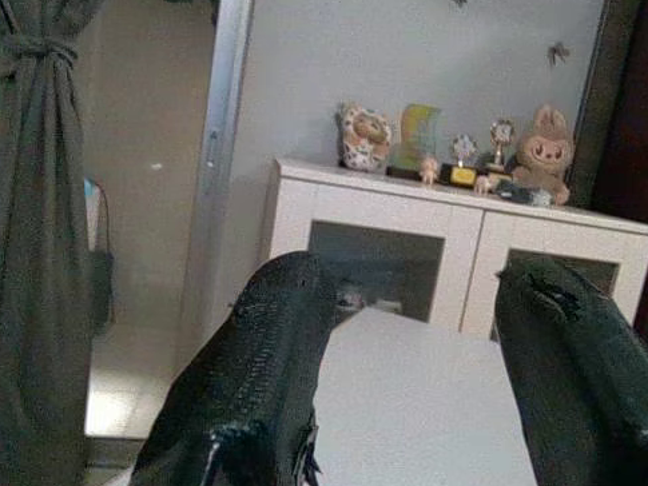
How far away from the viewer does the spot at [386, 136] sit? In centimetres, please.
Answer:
Roughly 121.7 cm.
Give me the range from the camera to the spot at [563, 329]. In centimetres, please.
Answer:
Approximately 7.0 cm.
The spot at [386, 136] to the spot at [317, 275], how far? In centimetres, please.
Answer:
roughly 116.4 cm
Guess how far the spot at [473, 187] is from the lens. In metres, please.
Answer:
The depth is 1.220 m.
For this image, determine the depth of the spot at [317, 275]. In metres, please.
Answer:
Approximately 0.088 m.
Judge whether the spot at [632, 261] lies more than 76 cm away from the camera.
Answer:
Yep
